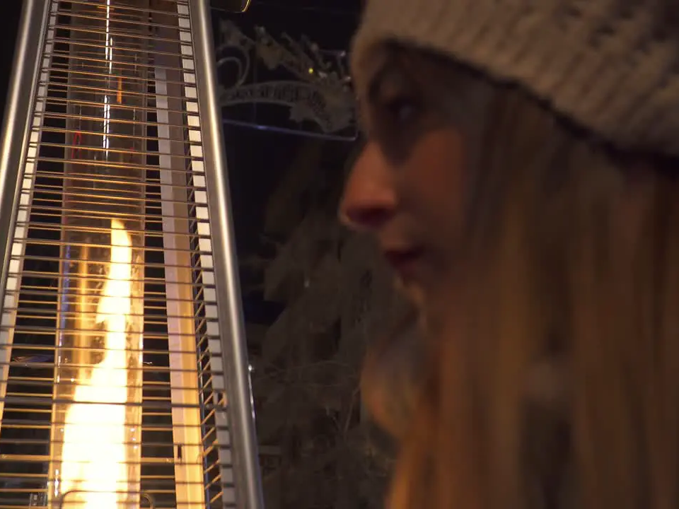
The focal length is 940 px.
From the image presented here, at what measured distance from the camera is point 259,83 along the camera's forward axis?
412cm

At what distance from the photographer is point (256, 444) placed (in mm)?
1114

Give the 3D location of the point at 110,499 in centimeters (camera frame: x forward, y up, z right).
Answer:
(117, -31, -29)

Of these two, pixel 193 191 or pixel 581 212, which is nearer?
pixel 581 212

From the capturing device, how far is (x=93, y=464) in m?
1.18

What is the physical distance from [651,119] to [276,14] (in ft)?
12.4

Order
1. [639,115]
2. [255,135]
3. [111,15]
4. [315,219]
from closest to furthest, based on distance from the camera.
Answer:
1. [639,115]
2. [111,15]
3. [255,135]
4. [315,219]

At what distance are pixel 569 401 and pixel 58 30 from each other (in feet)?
4.65

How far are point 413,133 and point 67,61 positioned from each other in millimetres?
1377

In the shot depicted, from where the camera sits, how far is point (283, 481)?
18.3 ft

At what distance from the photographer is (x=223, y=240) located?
124 centimetres

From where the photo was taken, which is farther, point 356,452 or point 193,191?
point 356,452

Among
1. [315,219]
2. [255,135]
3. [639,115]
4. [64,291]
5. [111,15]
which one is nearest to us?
[639,115]

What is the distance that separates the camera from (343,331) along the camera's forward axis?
5.31 meters

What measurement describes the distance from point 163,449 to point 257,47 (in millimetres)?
1823

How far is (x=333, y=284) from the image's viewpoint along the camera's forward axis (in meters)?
5.40

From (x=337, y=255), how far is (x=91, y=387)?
436 centimetres

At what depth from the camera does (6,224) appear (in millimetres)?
1125

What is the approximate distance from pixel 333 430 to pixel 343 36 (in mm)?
2338

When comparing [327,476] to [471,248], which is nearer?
[471,248]

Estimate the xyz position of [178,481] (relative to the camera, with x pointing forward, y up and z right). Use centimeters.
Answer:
(120, -29, -21)

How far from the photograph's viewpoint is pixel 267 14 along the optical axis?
4.00m

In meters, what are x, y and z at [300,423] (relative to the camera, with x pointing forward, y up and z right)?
(5.44, -0.98, -0.22)
